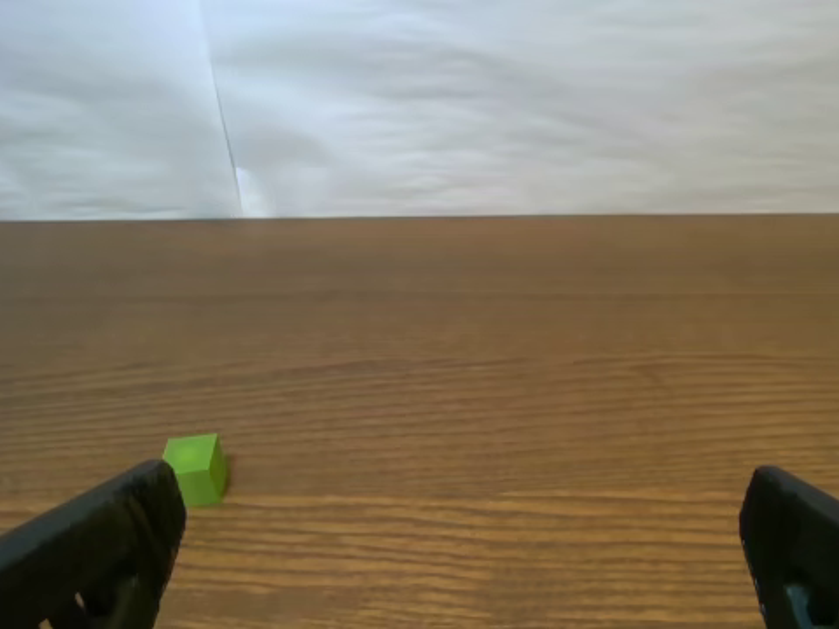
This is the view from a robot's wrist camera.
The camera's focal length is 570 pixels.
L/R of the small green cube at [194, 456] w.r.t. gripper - Left
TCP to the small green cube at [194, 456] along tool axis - 132 millimeters
